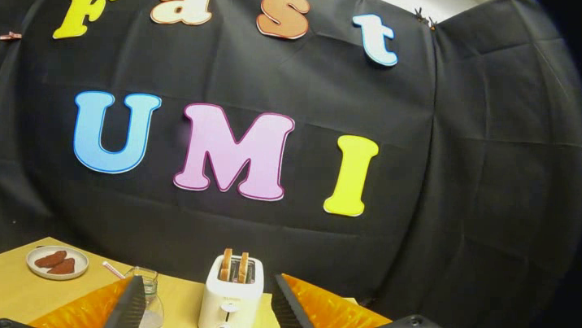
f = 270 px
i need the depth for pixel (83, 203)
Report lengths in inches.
Looks like 28.1 inches.

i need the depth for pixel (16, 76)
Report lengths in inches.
Looks like 25.4 inches.

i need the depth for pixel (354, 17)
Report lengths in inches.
Looks like 35.1 inches.

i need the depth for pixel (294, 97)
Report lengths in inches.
Looks like 33.2 inches.

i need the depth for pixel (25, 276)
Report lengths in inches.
Looks like 15.1 inches.

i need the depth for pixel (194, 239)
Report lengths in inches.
Looks like 30.6 inches.

